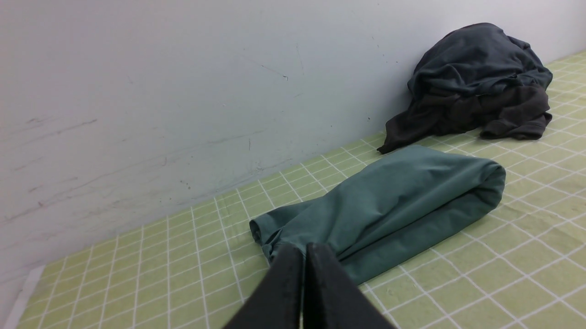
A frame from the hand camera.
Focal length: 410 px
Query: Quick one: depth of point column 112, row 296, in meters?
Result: It's roughly 0.63 meters from the lens.
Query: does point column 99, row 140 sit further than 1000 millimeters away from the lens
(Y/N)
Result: N.
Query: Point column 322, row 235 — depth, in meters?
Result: Around 0.53 meters.
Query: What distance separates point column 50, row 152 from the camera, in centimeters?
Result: The camera is 70 centimeters from point column 50, row 152.
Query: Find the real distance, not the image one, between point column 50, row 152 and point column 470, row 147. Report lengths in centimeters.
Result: 72 centimeters
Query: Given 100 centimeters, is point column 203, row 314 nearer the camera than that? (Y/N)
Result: Y.
